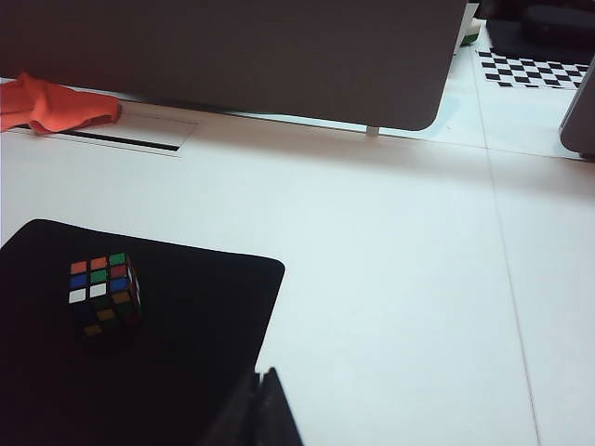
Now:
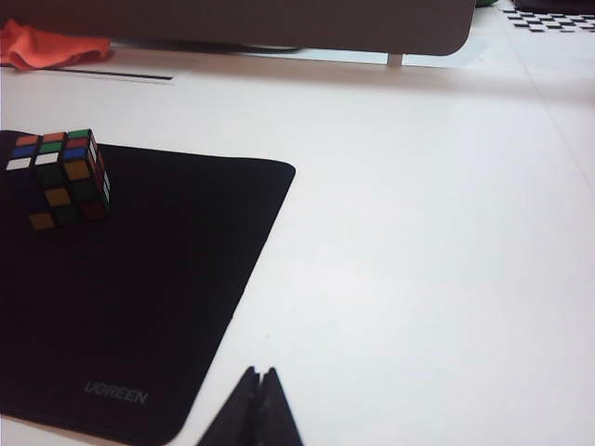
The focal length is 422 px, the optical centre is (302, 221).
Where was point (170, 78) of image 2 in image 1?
[176, 148]
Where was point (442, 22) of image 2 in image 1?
[413, 106]
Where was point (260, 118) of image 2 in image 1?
[256, 203]
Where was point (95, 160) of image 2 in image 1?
[132, 282]
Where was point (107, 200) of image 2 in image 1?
[139, 305]
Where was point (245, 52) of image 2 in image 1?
[241, 111]
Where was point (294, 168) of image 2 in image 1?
[284, 266]
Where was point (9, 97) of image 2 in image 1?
[35, 170]
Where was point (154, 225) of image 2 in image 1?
[178, 330]
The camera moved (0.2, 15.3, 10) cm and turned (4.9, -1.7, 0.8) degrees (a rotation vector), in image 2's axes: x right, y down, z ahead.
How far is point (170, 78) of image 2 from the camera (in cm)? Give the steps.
In image 1: (176, 148)
Lens distortion: small
Without the rotation = (176, 148) rotated by (-4.9, 1.7, -0.8) degrees = (190, 187)
Parallax in y = 187 - 78 = 109 px
Pixels from centre = 187 - 221 = -34 px
Depth = (focal length · move down - pixels from centre · move ahead) / parallax = (422 · 15.3 - (-34) · 10) / 109 = (6456.6 - (-340)) / 109 = 6796.6 / 109 = 62.4 cm
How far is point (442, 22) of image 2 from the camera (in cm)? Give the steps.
In image 1: (413, 106)
Lens distortion: small
Without the rotation = (413, 106) rotated by (-4.9, 1.7, -0.8) degrees = (423, 142)
Parallax in y = 142 - 22 = 120 px
Pixels from centre = 142 - 221 = -79 px
Depth = (focal length · move down - pixels from centre · move ahead) / parallax = (422 · 15.3 - (-79) · 10) / 120 = (6456.6 - (-790)) / 120 = 7246.6 / 120 = 60.4 cm
